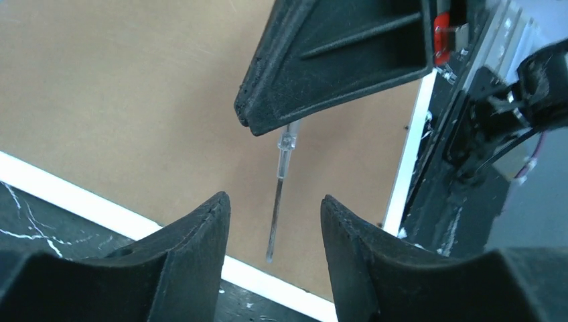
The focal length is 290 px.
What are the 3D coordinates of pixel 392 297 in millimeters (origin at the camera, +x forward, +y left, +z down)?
(59, -23, 27)

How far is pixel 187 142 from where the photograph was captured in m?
0.264

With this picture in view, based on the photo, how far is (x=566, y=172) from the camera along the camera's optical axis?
1.516ft

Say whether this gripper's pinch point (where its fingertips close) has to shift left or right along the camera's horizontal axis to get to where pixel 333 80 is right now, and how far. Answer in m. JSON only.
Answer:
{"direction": "right", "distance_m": 0.026}

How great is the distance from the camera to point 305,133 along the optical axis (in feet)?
1.000

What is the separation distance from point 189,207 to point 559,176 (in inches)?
22.11

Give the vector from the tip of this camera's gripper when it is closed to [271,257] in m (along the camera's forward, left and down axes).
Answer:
(0.112, 0.004, 0.067)

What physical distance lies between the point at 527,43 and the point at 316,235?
560 millimetres

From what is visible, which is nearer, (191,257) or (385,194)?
(191,257)

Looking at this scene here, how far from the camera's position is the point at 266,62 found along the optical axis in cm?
11.6

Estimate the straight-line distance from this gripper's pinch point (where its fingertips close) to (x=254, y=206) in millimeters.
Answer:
123

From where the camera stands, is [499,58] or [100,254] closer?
[100,254]

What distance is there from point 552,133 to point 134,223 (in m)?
0.629

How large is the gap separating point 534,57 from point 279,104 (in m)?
0.371

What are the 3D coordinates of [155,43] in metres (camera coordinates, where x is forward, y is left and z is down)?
(0.278, 0.119, -0.116)

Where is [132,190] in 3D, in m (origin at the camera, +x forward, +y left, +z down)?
(0.239, 0.122, 0.022)

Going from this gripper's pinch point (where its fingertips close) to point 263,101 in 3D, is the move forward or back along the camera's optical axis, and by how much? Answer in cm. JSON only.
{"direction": "back", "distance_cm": 3.2}

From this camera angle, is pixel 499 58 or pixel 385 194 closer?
pixel 385 194

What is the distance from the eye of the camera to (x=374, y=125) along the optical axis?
0.337 m

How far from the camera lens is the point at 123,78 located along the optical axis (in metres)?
0.260

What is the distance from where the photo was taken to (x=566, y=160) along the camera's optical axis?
47.1 cm

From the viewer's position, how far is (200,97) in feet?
0.913

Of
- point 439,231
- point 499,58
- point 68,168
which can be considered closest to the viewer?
point 68,168

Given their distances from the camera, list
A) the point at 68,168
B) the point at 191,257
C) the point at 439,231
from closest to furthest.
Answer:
the point at 191,257, the point at 68,168, the point at 439,231

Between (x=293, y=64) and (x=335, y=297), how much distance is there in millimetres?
95

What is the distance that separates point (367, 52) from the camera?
0.124m

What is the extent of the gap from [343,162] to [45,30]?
0.302 metres
